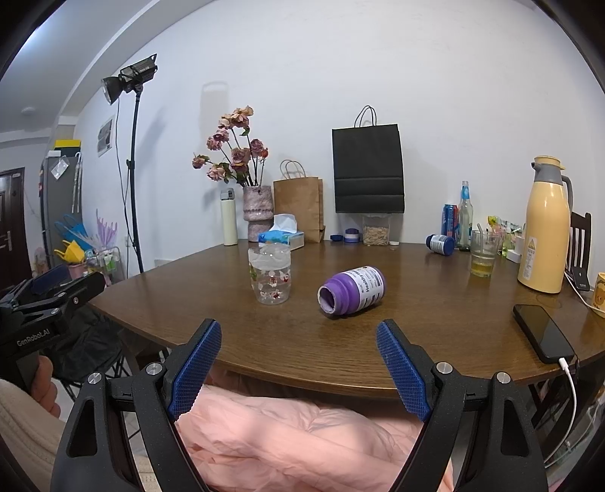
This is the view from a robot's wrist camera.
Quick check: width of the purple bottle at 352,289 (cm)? 6.4 cm
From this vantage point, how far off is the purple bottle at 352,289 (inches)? 12.5 in or so.
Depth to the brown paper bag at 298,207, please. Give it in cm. Approximately 93.5 cm.
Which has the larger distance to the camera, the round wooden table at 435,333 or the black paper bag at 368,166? The black paper bag is the more distant one.
